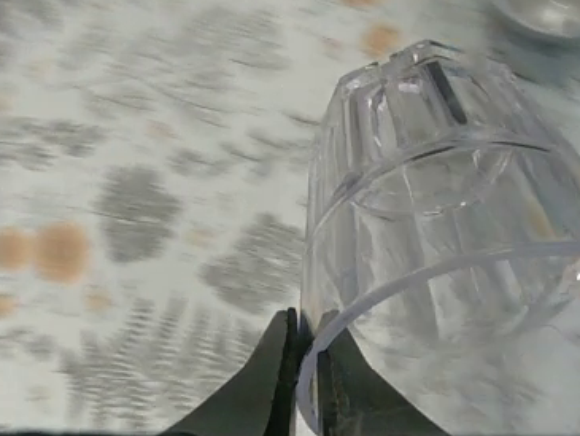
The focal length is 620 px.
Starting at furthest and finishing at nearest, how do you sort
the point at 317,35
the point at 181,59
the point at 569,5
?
the point at 181,59 > the point at 317,35 > the point at 569,5

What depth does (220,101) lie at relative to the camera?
1.265 ft

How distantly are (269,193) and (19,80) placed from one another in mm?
199

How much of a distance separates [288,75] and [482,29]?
0.113 metres

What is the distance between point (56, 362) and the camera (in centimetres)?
39.6

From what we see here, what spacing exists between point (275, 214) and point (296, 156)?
0.035 meters

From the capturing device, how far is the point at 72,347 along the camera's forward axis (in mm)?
393

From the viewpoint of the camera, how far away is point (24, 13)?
0.439m

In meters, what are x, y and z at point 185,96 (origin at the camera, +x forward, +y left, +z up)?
(0.393, 0.065, 0.075)

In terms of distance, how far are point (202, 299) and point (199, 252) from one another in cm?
2.9

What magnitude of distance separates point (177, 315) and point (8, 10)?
9.78 inches

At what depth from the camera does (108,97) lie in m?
0.410

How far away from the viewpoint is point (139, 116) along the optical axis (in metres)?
0.401

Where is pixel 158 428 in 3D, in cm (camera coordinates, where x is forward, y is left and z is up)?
(36.9, 7.9, -12.6)

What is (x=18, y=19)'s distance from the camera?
440 millimetres

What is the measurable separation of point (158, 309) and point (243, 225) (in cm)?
7.4

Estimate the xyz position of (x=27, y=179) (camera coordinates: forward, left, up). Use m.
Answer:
(0.420, 0.174, 0.025)

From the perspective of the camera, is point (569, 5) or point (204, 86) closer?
point (569, 5)

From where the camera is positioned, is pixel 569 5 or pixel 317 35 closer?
pixel 569 5

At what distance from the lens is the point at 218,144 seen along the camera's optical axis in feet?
1.254

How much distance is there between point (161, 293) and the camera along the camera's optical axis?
0.380 metres

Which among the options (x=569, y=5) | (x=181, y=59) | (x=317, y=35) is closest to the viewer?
(x=569, y=5)
